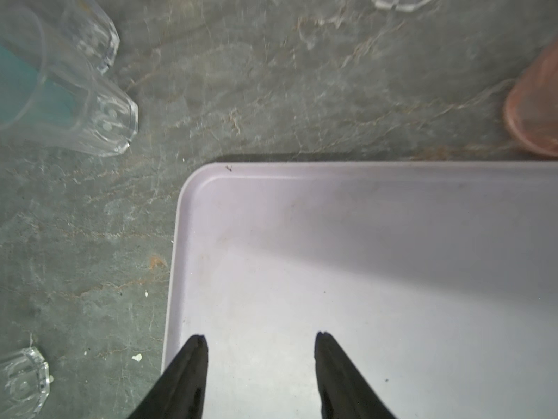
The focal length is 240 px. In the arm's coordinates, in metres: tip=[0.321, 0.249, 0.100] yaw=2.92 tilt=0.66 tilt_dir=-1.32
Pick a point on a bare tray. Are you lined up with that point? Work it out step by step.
Bare tray: at (386, 256)
Going straight down, the gripper lands at: (296, 294)
Offset right in the picture ≈ 0.062 m
Offset up in the picture ≈ 0.028 m
Picture right, in the arm's axes = (cos(yaw), sin(yaw)) = (cos(2.92), sin(2.92)) = (-0.976, 0.220)
Picture up, in the arm's axes = (-sin(yaw), cos(yaw)) = (-0.220, -0.976)
Move = offset right * picture right + offset up * picture up = 0.062 * (-0.976, 0.220) + 0.028 * (-0.220, -0.976) = (-0.067, -0.014) m
New position = tip + move = (0.321, 0.249) + (-0.067, -0.014) = (0.254, 0.235) m
Length of the move = sqrt((-0.067)^2 + (-0.014)^2) = 0.068 m
Lined up (within 0.02 m)? 0.068 >= 0.02, so no
